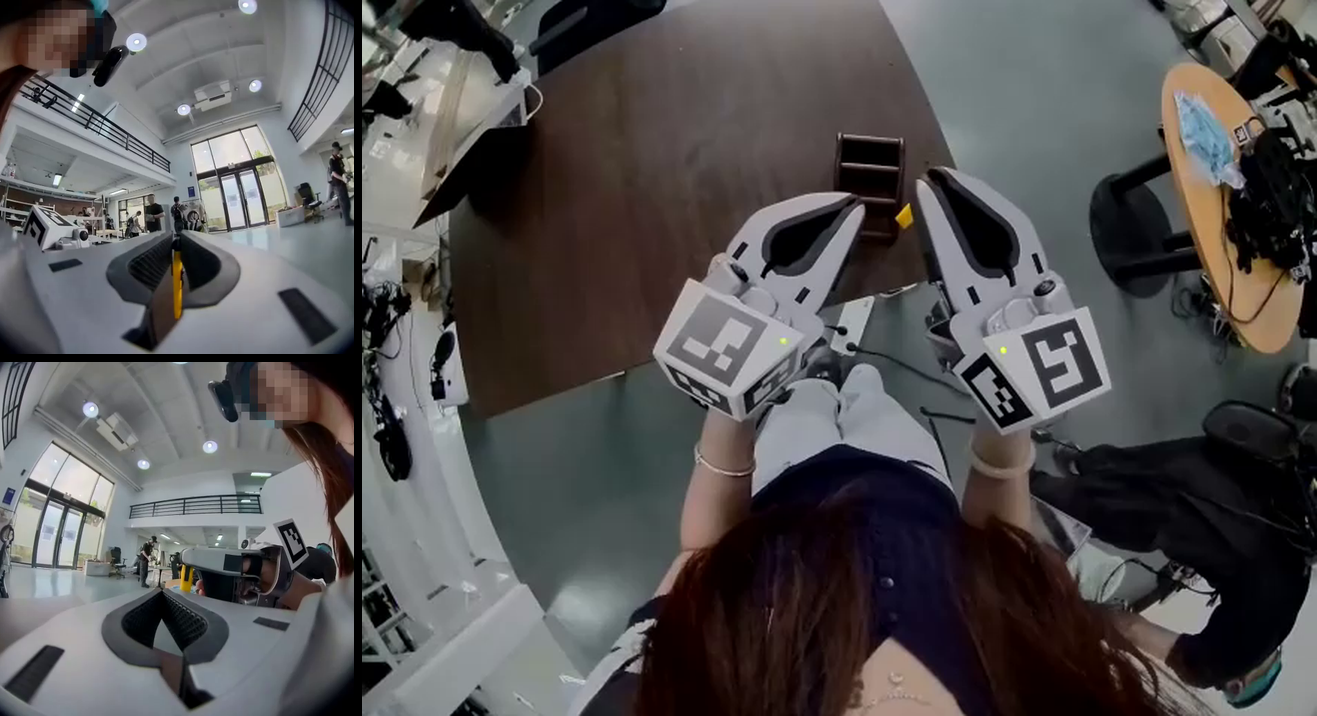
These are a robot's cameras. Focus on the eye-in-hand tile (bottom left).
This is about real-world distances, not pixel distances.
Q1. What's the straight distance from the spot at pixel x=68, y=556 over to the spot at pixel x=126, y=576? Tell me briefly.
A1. It comes to 2.37 metres.

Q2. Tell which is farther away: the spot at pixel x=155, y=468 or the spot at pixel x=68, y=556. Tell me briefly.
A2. The spot at pixel x=155, y=468 is the more distant one.

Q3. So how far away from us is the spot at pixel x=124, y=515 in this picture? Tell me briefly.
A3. Approximately 4.55 metres.

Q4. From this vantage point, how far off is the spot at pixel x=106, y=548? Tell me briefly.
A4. Close to 3.71 metres.

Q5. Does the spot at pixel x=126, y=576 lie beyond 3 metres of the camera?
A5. Yes.

